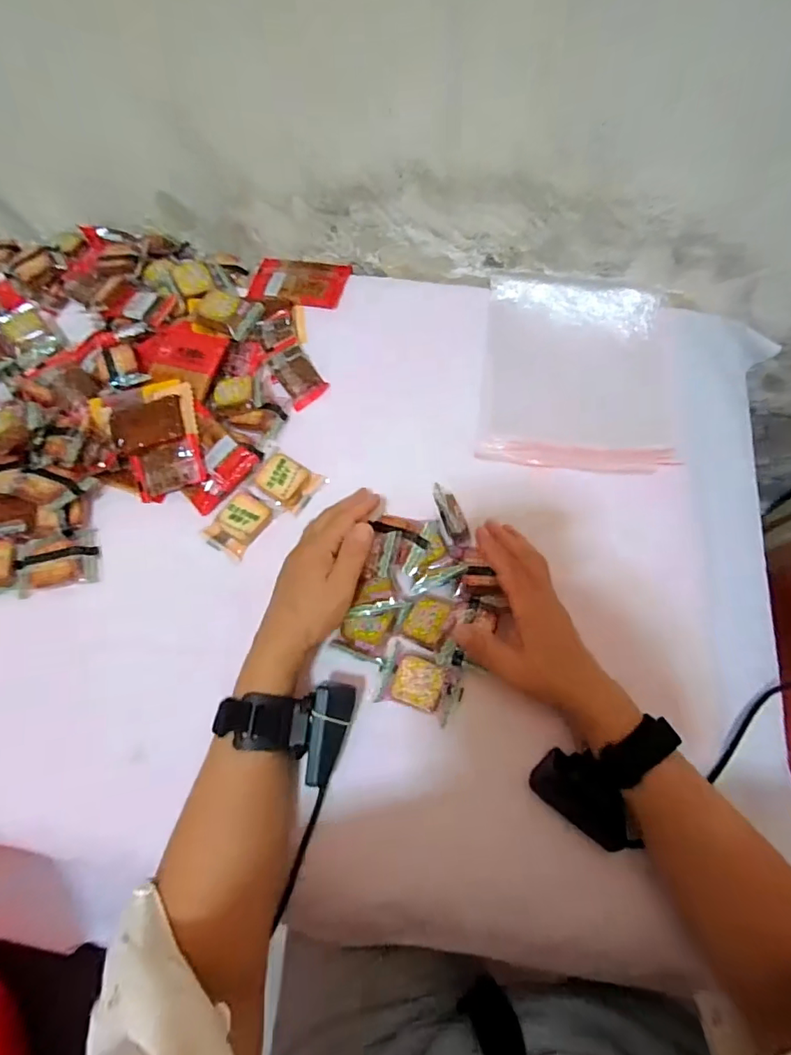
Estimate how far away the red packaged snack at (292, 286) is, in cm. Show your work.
Endpoints: (251, 277), (344, 288)
Actual size ≈ 11.0 cm
Size in the image = √((344 - 251)² + (288 - 277)²) = 94 px
Focal length ≈ 500 px
Distance from the camera = focal length × actual size / size in the image = 500 × 11.0 / 94 = 58.5 cm
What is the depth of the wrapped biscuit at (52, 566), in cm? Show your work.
Endpoints: (14, 571), (101, 553)
Actual size ≈ 7.9 cm
Size in the image = √((101 - 14)² + (571 - 553)²) = 89 px
Distance from the camera = focal length × actual size / size in the image = 500 × 7.9 / 89 = 44.4 cm
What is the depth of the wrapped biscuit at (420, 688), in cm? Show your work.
Endpoints: (381, 669), (460, 699)
Actual size ≈ 6.8 cm
Size in the image = √((460 - 381)² + (699 - 669)²) = 85 px
Distance from the camera = focal length × actual size / size in the image = 500 × 6.8 / 85 = 40.0 cm
